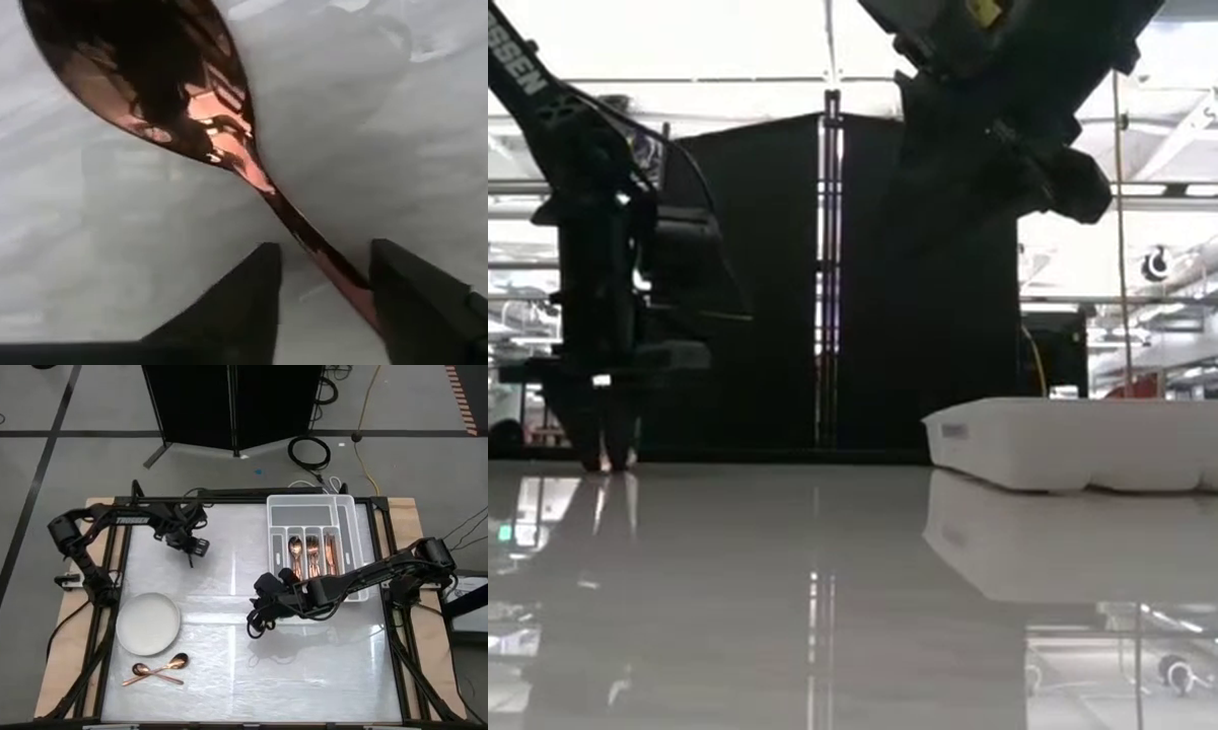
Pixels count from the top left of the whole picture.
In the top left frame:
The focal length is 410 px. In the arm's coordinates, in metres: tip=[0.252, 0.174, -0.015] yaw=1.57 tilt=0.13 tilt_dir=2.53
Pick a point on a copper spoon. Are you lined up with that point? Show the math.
Copper spoon: at (152, 62)
Where the gripper would land: (325, 263)
Error right in the picture ≈ -0.038 m
Error up in the picture ≈ 0.050 m
Picture right, in the arm's axes = (cos(yaw), sin(yaw)) = (cos(1.57), sin(1.57)) = (0.001, 1.000)
Picture up, in the arm's axes = (-sin(yaw), cos(yaw)) = (-1.000, 0.001)
Move = error right × picture right + error up × picture up = -0.038 × (0.001, 1.000) + 0.050 × (-1.000, 0.001) = (-0.050, -0.038) m
New position = tip + move = (0.252, 0.174) + (-0.050, -0.038) = (0.202, 0.136) m
Distance to move = √((-0.050)² + (-0.038)²) = 0.063 m
Lined up (within 0.02 m)? 0.063 ≥ 0.02, so no
